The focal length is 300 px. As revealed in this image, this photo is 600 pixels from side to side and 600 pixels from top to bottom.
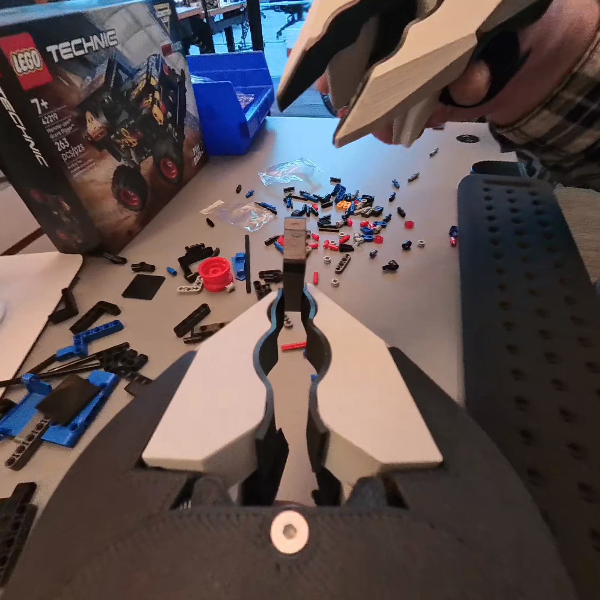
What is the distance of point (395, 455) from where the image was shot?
6.3 cm

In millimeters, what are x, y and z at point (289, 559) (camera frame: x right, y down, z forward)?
(-2, 40, 43)

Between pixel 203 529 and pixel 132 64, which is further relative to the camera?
pixel 132 64

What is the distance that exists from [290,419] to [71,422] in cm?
15.4

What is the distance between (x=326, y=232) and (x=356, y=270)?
2.87 inches

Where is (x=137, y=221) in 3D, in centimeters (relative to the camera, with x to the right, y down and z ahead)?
(-20.1, -9.4, 37.6)

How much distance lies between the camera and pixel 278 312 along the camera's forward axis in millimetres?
123

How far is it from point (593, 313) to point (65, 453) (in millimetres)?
396

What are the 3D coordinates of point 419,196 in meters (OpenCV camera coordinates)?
(0.152, -0.131, 0.407)

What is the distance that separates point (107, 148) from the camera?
31.8 centimetres

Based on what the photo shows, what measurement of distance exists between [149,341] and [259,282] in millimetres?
112

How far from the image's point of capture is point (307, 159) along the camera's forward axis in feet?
1.650

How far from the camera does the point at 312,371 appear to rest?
0.764ft

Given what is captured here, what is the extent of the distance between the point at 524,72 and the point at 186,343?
302 mm

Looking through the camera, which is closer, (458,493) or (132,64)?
(458,493)

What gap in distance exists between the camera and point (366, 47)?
168 millimetres

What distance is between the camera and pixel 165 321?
27.6 cm

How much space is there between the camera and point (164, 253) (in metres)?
0.349

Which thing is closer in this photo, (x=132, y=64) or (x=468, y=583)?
(x=468, y=583)

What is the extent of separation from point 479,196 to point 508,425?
278 millimetres

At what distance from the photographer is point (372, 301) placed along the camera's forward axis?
282 mm
